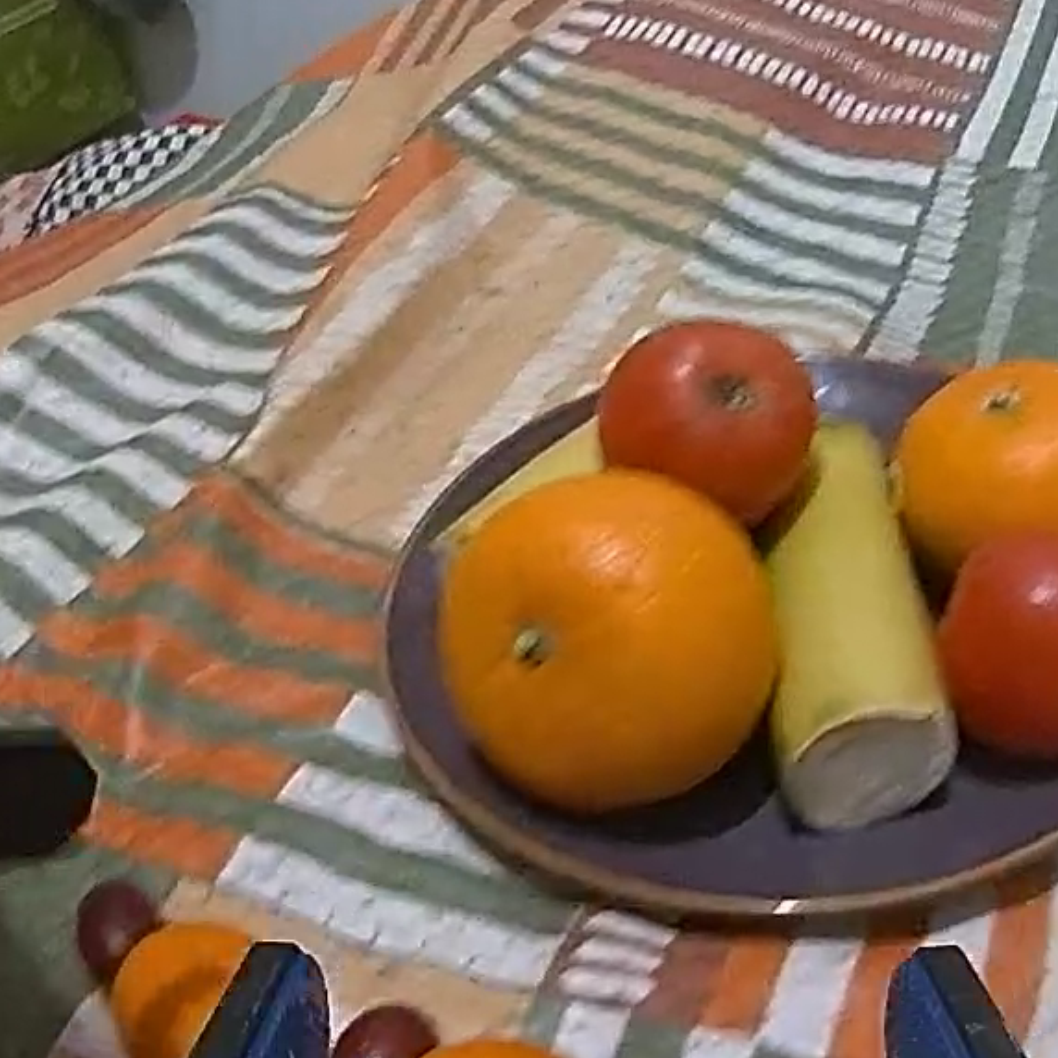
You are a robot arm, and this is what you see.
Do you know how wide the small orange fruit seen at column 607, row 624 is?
64 mm
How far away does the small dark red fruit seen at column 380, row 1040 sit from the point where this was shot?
186 mm
